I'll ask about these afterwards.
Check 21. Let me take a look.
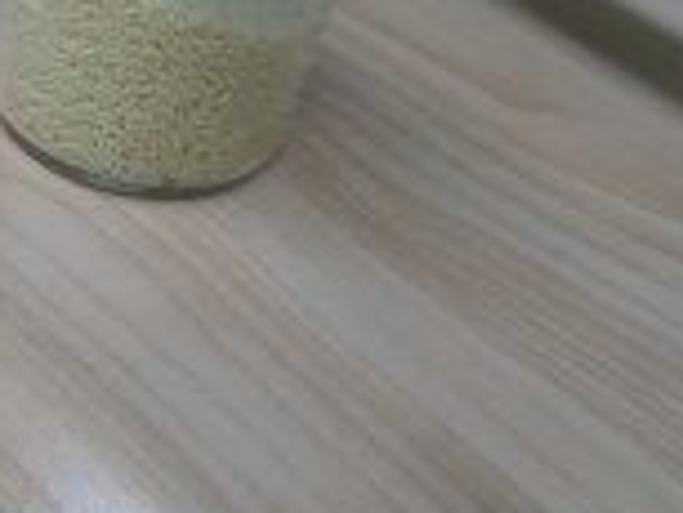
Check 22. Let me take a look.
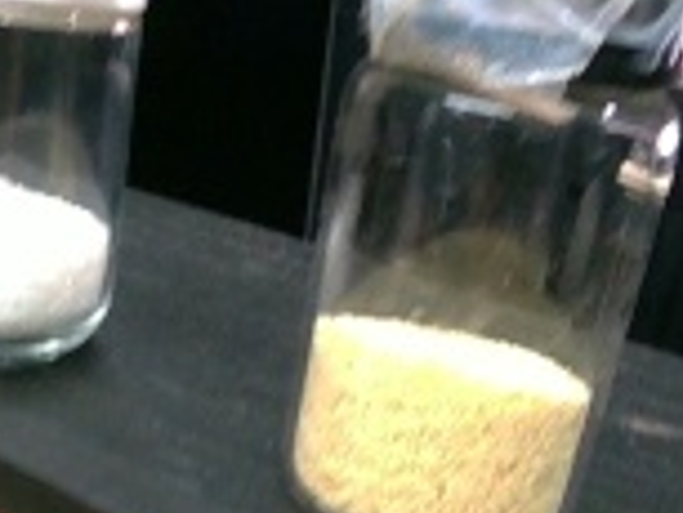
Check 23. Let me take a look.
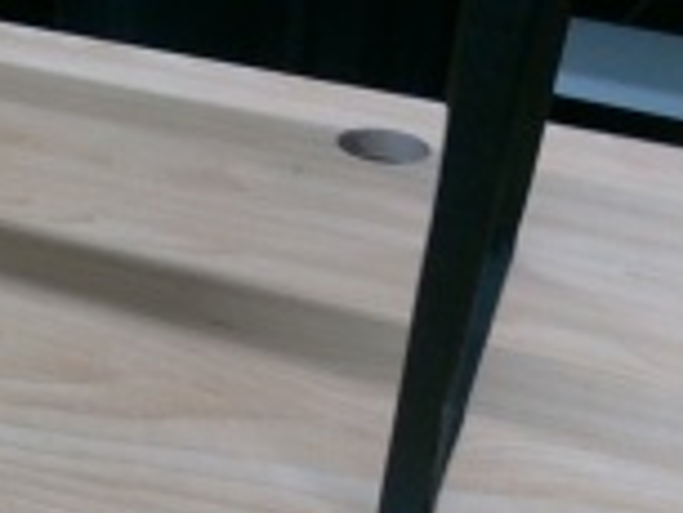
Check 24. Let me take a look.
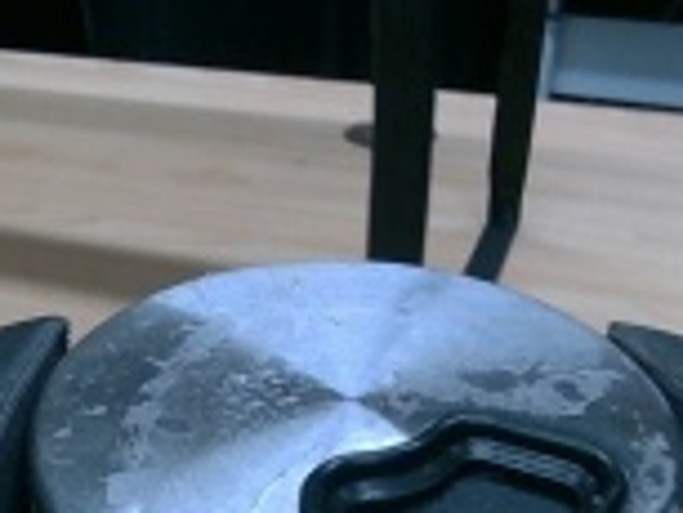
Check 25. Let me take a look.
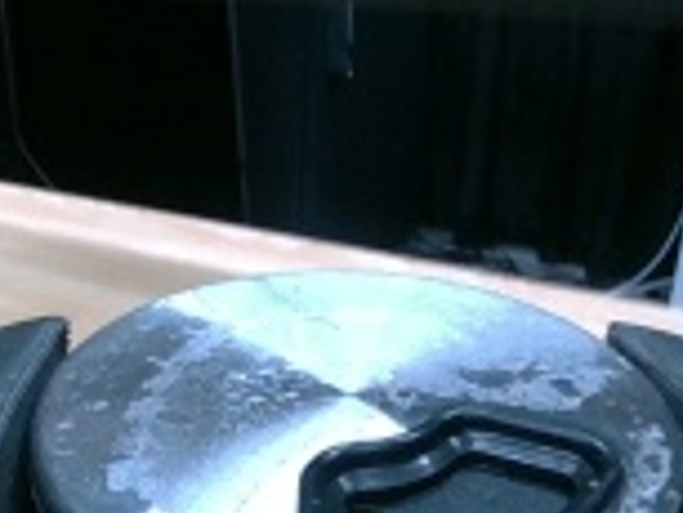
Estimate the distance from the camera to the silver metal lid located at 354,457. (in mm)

76mm

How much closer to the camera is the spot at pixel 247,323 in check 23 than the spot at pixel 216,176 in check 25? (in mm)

1249mm

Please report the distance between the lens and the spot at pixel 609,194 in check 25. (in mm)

2126mm

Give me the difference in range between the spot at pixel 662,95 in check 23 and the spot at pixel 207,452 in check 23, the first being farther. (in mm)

1490mm

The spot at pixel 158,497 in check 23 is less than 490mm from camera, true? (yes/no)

yes

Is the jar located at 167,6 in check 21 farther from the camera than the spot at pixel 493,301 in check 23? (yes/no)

no

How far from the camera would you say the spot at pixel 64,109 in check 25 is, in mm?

1619mm

